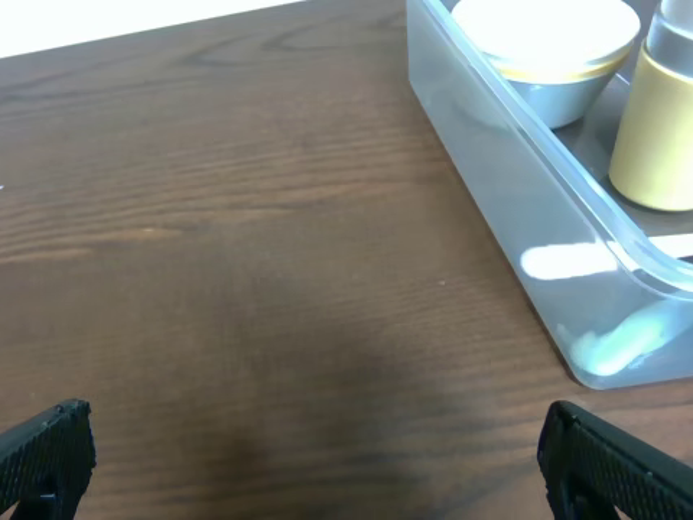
distance from camera to point 85,302 ... 0.269 m.
range to point 435,305 ... 0.260 m.
3D distance between point 85,302 and point 269,465 ... 0.152 m.
point 335,85 depth (from camera) ... 0.410 m.
est. distance point 435,305 to point 340,292 ... 0.053 m.
closest between point 269,465 and point 605,143 ... Point 269,465.
point 410,473 range from camera ... 0.204 m.
distance from point 410,473 to point 335,85 ... 0.321 m.
